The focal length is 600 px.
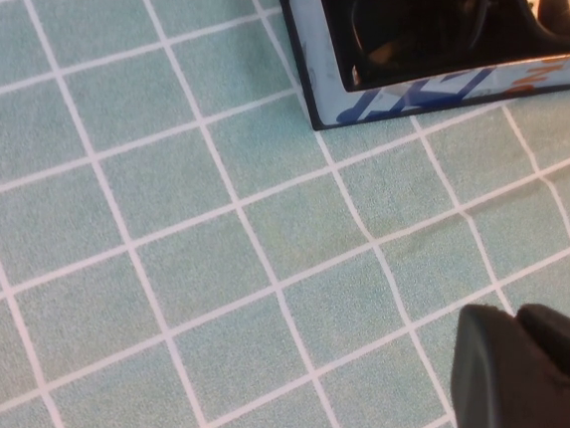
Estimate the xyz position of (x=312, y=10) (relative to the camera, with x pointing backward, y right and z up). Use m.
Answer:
(-0.259, 0.012, 0.086)

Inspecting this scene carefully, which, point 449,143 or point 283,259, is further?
point 449,143

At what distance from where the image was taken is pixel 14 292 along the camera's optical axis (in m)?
0.229

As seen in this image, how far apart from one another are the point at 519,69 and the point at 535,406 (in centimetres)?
22.8

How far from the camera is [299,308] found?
0.250 m

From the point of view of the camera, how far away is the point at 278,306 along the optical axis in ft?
0.815

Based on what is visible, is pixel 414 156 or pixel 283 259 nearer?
pixel 283 259

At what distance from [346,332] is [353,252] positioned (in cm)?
3.5

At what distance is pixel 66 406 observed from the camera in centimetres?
22.2

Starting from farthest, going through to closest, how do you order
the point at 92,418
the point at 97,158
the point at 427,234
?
1. the point at 427,234
2. the point at 97,158
3. the point at 92,418

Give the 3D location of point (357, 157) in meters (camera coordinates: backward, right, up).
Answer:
(-0.275, 0.033, 0.026)

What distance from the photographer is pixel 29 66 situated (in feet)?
0.833

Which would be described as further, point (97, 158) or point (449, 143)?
point (449, 143)

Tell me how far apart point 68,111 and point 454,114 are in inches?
6.90

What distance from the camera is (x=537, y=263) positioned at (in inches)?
11.05

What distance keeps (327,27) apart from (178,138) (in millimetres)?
77

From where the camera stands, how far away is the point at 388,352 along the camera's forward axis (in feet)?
0.832

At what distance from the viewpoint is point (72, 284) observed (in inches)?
9.22

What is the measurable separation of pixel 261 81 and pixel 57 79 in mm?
87

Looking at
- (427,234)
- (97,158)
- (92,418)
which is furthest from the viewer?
(427,234)

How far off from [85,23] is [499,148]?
0.198 meters

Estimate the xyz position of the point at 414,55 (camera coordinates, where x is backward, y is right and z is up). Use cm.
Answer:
(-25.5, 5.4, 6.6)

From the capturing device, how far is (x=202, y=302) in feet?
0.796
